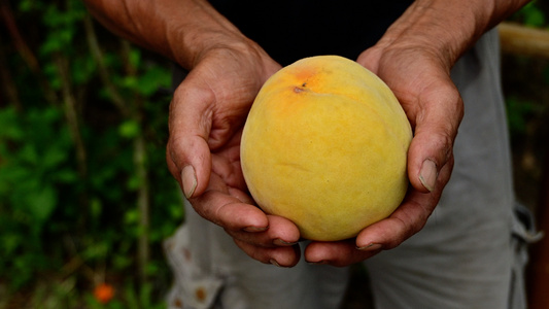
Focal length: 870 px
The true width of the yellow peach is 0.108 m.
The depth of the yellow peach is 0.538 m.
